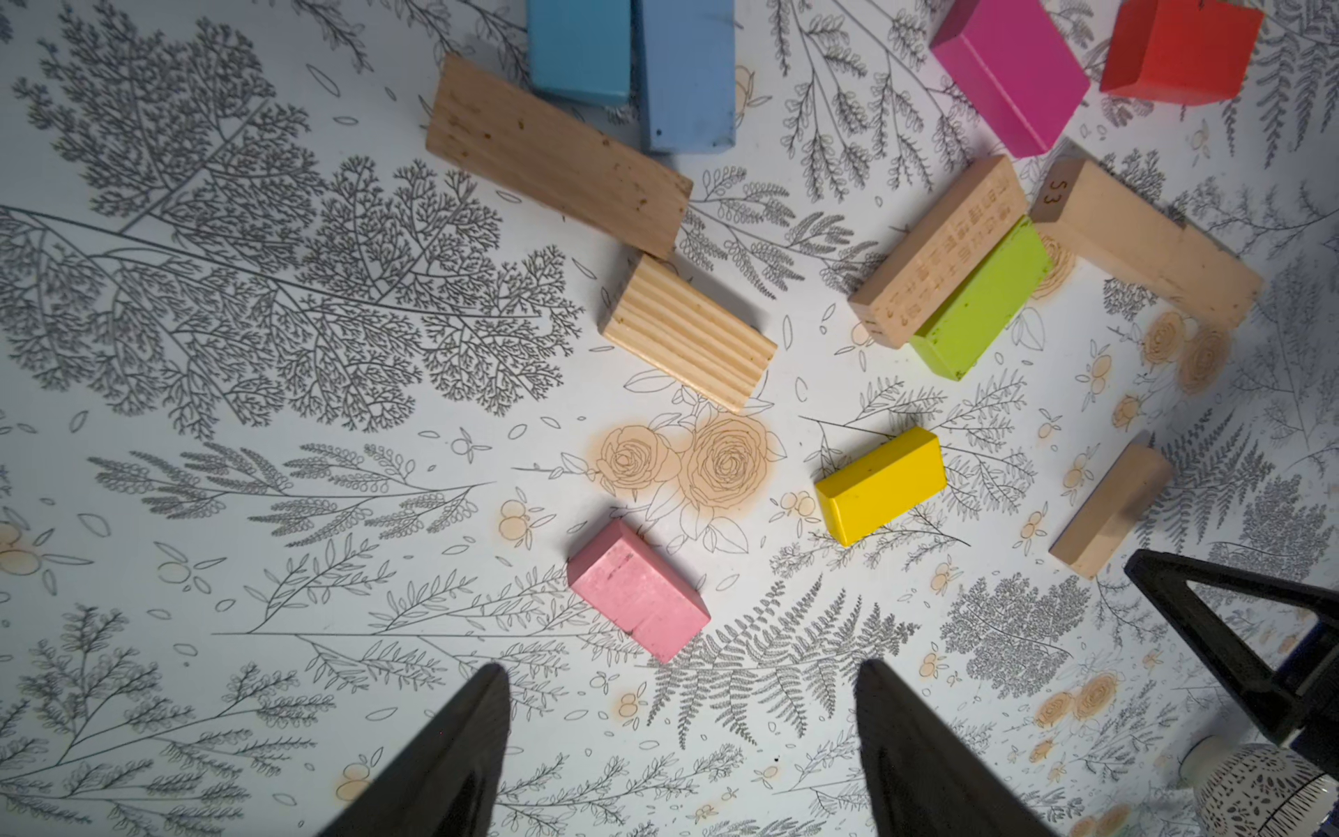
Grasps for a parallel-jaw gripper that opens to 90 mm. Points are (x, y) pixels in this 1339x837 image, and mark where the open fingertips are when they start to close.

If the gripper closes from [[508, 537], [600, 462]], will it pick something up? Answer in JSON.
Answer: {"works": false, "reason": "misses"}

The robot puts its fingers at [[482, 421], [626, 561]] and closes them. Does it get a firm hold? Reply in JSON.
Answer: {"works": false, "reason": "finger_hits_object"}

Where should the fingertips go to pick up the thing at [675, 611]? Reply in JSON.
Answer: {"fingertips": [[596, 627], [683, 543]]}

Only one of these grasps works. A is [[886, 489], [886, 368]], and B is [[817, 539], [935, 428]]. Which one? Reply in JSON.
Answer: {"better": "B", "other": "finger_hits_object"}

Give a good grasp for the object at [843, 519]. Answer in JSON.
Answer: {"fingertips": [[862, 543], [888, 412]]}

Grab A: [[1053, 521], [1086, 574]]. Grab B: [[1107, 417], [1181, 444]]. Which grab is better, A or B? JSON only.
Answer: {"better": "A", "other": "slips"}

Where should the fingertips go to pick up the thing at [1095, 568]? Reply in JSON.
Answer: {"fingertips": [[1061, 576], [1153, 439]]}

